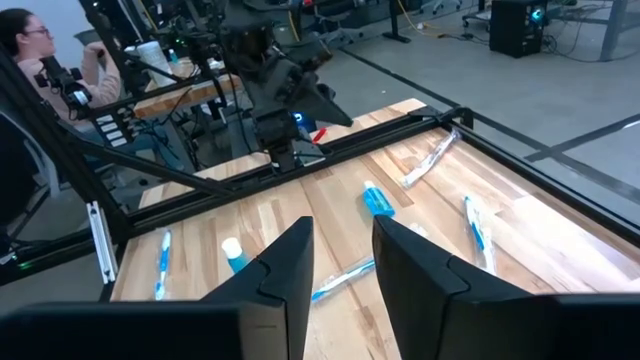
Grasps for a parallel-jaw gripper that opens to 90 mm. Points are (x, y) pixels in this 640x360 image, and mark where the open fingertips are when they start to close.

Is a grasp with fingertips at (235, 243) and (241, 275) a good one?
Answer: Yes

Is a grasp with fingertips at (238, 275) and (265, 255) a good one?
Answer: No

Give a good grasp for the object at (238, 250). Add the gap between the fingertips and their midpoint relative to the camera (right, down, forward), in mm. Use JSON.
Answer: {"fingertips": [[223, 267], [251, 251]], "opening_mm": 44, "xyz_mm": [-115, 118, 467]}

